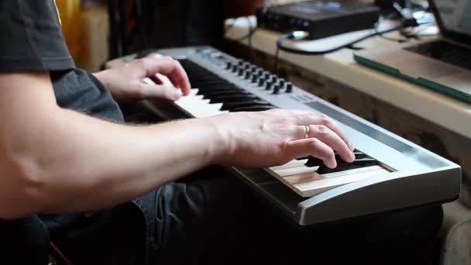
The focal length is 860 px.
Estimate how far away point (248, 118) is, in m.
1.236
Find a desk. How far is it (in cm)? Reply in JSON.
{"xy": [362, 75], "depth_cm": 155.4}
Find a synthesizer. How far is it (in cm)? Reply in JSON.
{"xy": [307, 177], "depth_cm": 119.1}
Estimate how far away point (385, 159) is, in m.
1.235
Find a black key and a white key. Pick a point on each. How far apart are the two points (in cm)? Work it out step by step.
Black key: pixel (338, 159), depth ≈ 122.3 cm
White key: pixel (329, 174), depth ≈ 119.9 cm
Offset across the image ≈ 2.5 cm
Depth offset = 122.3 − 119.9 = 2.4 cm
Straight-line distance = √(offset across the image² + depth offset²) = √(2.5² + 2.4²) = 3.5 cm
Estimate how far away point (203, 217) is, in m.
1.266
